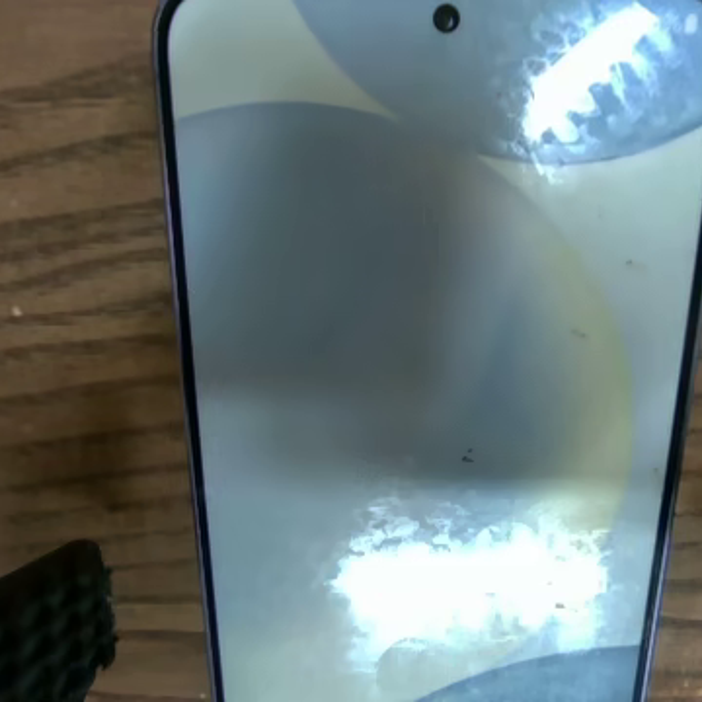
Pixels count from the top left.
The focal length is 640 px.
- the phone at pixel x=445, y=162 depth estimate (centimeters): 8
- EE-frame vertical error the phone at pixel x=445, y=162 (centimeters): up by 6
